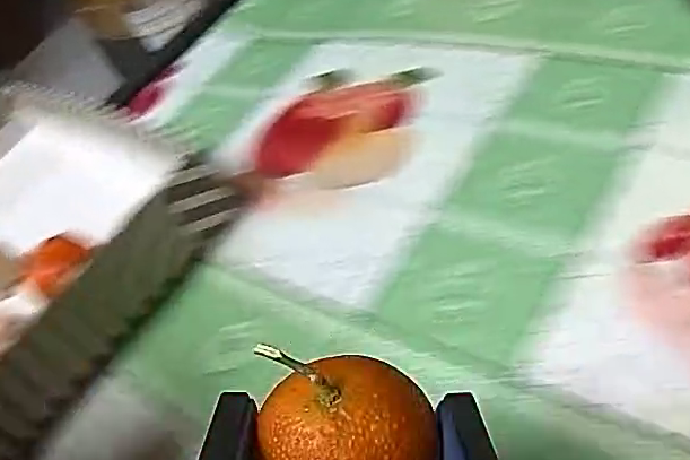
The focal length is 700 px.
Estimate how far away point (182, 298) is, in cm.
27.1
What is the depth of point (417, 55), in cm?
31.9
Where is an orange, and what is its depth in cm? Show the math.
Pixel: (349, 437)
Edges: (255, 440), (437, 445)
Apparent size = √((437 − 255)² + (445 − 440)²) = 182 px
True size ≈ 2.9 cm
Depth = focal length × true size / apparent size = 700 × 2.9 / 182 = 11.2 cm
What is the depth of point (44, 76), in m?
3.035
